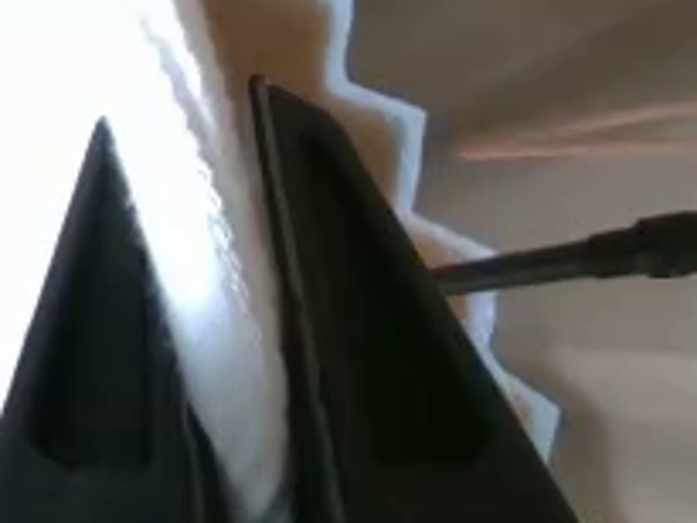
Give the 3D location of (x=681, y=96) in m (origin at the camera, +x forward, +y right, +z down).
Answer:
(1.000, 0.278, -0.143)

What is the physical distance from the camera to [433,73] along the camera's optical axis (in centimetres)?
132.4

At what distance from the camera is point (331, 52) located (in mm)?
1330

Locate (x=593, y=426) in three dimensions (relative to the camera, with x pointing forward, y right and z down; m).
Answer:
(1.344, 0.269, 0.184)

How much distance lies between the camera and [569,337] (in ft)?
4.435

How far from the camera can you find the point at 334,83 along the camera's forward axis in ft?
4.369

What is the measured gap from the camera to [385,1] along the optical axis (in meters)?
1.336

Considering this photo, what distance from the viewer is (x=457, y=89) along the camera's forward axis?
130.1 centimetres

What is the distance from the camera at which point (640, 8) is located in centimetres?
98.0

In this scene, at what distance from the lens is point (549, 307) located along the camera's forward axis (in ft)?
4.447

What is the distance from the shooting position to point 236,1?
128.7 cm

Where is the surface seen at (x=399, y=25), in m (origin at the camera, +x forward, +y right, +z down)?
(1.335, 0.058, -0.284)
